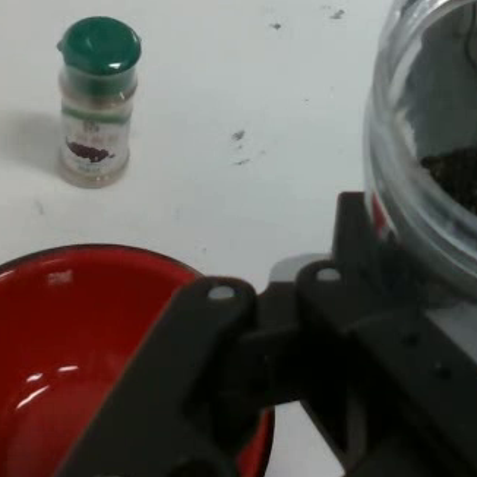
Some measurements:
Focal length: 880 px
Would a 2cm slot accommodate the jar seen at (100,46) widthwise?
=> no
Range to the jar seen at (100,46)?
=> 42.3cm from the camera.
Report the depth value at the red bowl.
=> 39.9cm or so.
